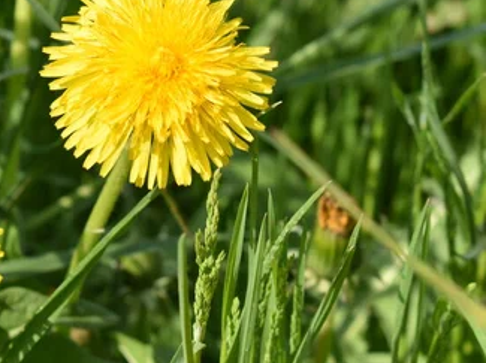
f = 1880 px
**Estimate the true distance between the broad grass blade at (51, 308) and the clump of yellow petals at (156, 76). Use cm. A rough figure will do.**
That's roughly 5 cm.

**Please tell me the depth of the clump of yellow petals at (156, 76) as seen from the camera. Use cm. A rough figure will do.**
The camera is 33 cm from the clump of yellow petals at (156, 76).

**pixel (205, 109) vs pixel (45, 127), which is further away**
Pixel (45, 127), it's more distant.

**What is the true 3D distance from pixel (169, 8) to pixel (45, 127), in cm? A rough figure will do.**
Around 14 cm.

**How far is the broad grass blade at (51, 308) from me, looking through this camera, in cm? A rough figure will do.**
I'd say 34 cm.

